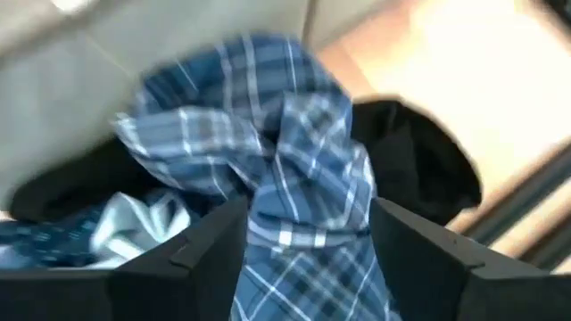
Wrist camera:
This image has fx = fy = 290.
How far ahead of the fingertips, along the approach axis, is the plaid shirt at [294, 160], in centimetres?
5.1cm.

